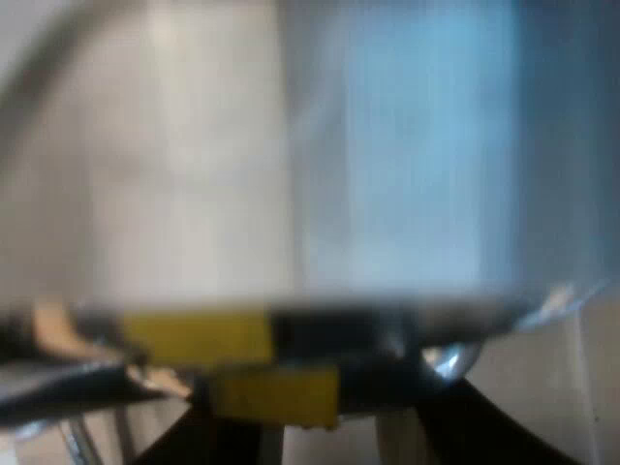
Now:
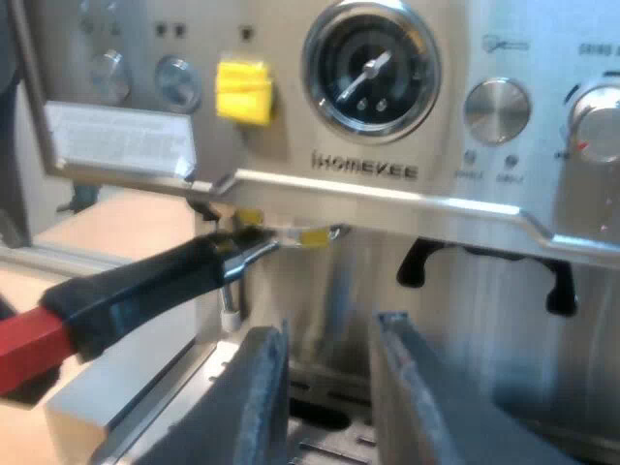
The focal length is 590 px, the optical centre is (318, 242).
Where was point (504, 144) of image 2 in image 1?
out of view
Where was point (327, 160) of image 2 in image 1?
out of view
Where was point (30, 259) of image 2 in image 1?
out of view
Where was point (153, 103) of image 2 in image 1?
out of view
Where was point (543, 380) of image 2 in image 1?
out of view
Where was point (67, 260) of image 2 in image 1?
out of view
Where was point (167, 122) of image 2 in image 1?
out of view
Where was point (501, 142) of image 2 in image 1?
out of view
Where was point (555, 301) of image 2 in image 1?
out of view
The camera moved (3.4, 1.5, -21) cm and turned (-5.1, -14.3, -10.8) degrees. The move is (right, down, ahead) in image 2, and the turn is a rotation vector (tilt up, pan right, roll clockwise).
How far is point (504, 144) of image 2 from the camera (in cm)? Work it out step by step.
Same point in image 1: out of view, so can't triangulate
Depth by eye: about 19.3 cm
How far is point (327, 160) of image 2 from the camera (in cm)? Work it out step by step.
Same point in image 1: out of view, so can't triangulate
Depth by eye: about 21.8 cm
